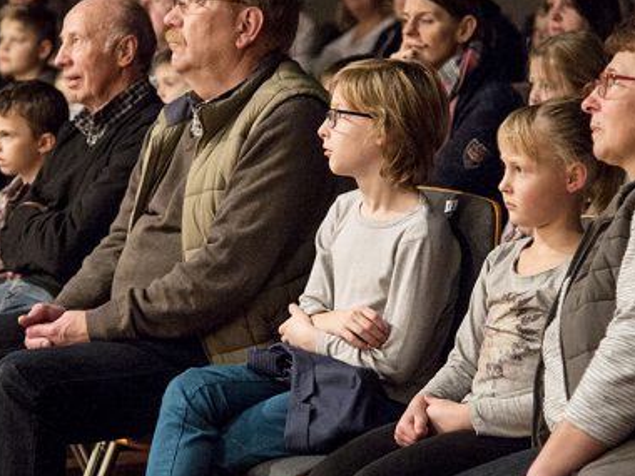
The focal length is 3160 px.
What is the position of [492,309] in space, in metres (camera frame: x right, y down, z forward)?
(0.29, 0.12, 5.31)

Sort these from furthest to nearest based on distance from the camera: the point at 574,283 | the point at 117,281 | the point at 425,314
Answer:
the point at 117,281
the point at 425,314
the point at 574,283

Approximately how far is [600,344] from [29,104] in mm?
3680

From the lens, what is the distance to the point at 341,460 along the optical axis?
5.28 metres

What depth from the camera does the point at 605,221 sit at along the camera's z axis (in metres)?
4.71

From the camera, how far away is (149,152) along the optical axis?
687 centimetres

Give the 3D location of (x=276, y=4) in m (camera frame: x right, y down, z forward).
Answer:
(-0.09, -0.49, 6.66)

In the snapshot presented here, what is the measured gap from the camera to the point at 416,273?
18.5 feet

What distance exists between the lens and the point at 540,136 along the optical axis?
17.5 ft

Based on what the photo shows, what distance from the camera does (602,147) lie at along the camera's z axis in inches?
188

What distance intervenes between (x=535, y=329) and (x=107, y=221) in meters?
2.29

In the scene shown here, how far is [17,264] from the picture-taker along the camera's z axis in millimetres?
7403

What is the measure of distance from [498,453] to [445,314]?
69 cm

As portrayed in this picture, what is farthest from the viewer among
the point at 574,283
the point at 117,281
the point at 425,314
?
the point at 117,281

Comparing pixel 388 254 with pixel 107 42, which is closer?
pixel 388 254

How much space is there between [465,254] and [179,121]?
1.23 metres

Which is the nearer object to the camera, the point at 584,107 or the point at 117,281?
the point at 584,107

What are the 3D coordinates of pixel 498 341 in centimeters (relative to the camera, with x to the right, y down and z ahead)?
(30, 17, 525)

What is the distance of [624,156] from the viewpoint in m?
4.76

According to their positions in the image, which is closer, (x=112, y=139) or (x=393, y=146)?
(x=393, y=146)

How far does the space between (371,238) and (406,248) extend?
0.13m

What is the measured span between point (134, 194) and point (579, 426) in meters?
2.62

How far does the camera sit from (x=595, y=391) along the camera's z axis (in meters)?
4.48
